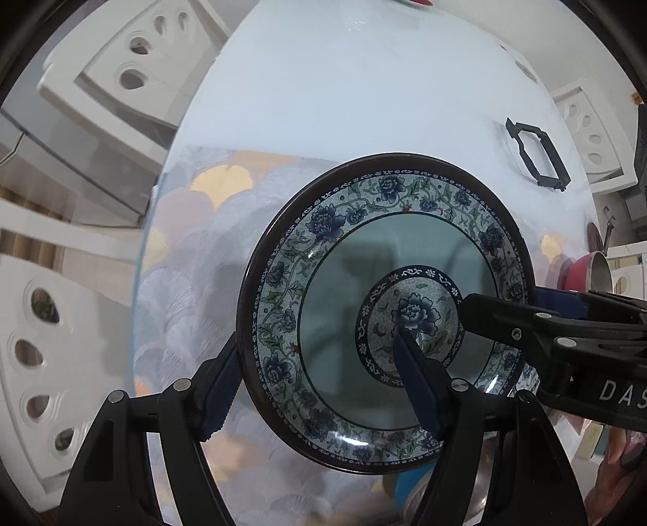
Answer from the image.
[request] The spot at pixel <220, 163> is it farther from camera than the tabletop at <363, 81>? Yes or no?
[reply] No
